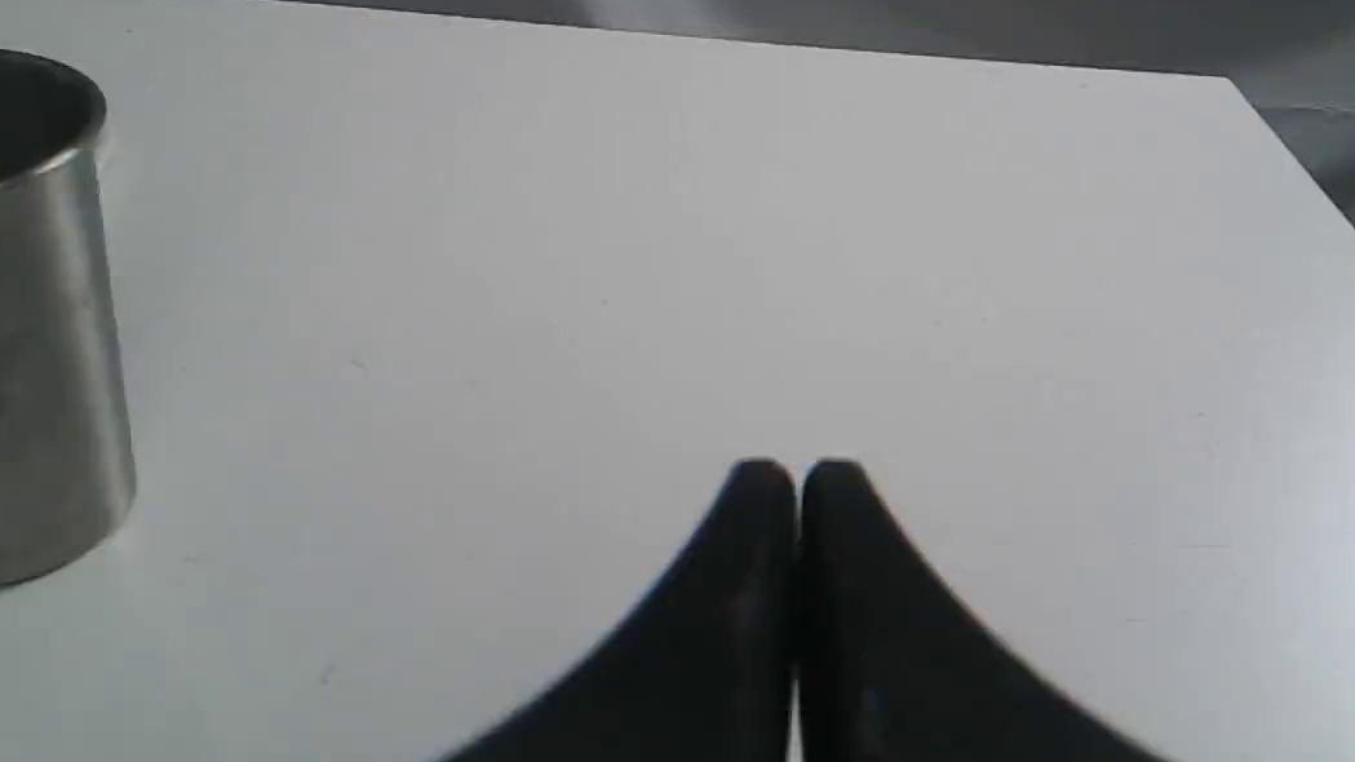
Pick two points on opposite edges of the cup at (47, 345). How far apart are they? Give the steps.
Real span ~ 14.0 cm
Endpoints: (47, 58), (47, 574)
Span in the image = 574 - 58 = 516 px
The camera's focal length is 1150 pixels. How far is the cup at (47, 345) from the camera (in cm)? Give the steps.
Distance = focal length * real span / span in the image = 1150 * 14.0 / 516 = 31.2 cm
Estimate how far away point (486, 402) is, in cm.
39.6
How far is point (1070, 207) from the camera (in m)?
0.581
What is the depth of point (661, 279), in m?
0.473
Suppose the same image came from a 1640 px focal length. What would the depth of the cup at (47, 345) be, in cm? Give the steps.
Distance = focal length * real span / span in the image = 1640 * 14.0 / 516 = 44.5 cm
